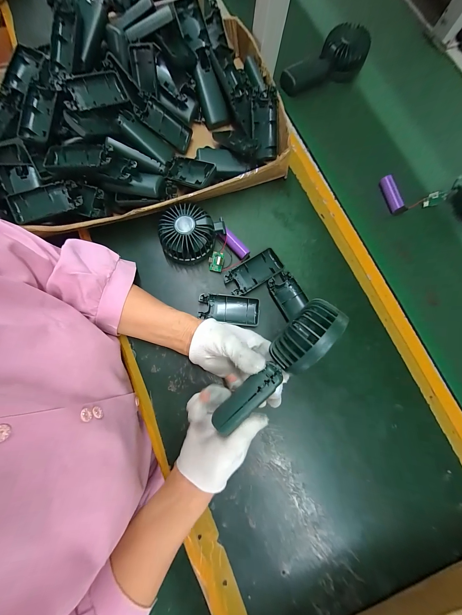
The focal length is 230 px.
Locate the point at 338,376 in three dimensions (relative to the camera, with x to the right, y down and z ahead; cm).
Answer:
(16.1, 10.6, 34.4)

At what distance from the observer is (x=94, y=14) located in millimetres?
350

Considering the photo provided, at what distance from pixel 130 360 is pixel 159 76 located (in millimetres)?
471

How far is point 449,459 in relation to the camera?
1.072ft

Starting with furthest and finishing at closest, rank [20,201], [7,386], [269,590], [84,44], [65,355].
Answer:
[84,44]
[20,201]
[269,590]
[65,355]
[7,386]

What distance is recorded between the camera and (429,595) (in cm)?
26.1

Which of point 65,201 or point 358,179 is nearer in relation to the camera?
point 65,201

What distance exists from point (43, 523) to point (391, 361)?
0.441 meters

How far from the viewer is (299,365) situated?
0.753 feet

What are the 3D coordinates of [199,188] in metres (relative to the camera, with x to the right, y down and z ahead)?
(-0.049, -0.178, 0.351)

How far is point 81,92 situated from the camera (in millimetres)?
350

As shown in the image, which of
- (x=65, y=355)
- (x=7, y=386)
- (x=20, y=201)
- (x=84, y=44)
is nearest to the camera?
(x=7, y=386)

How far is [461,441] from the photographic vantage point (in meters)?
0.330

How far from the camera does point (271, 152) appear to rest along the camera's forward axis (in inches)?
16.64

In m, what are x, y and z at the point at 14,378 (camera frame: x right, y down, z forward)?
(-0.181, 0.060, 0.178)

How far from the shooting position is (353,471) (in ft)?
1.041

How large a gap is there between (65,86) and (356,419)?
0.646 m

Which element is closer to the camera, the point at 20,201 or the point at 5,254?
the point at 5,254

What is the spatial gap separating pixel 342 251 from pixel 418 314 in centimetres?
19.3

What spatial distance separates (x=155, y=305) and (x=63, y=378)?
0.448ft

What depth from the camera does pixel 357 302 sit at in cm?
37.2

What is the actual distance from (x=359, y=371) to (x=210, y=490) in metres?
0.262

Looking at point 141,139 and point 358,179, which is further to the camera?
point 358,179
